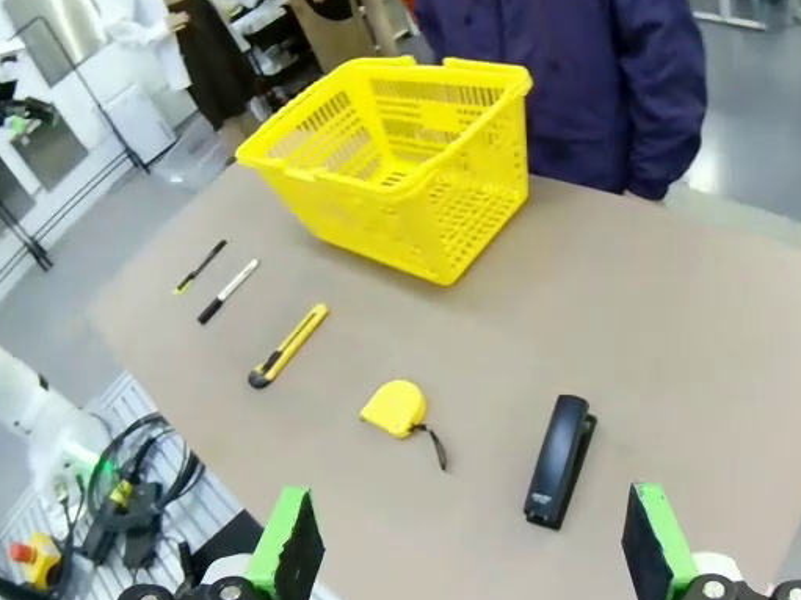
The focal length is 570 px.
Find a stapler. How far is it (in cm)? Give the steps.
Position in the image: (560, 459)
Opposite edges: (539, 523), (580, 398)
Apparent size = √((580 − 539)² + (523 − 398)²) = 132 px
Actual size ≈ 11.8 cm
Distance from the camera = focal length × actual size / apparent size = 570 × 11.8 / 132 = 51.0 cm
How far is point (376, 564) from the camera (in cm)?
51.0
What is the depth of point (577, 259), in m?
0.685
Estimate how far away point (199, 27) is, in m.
2.053
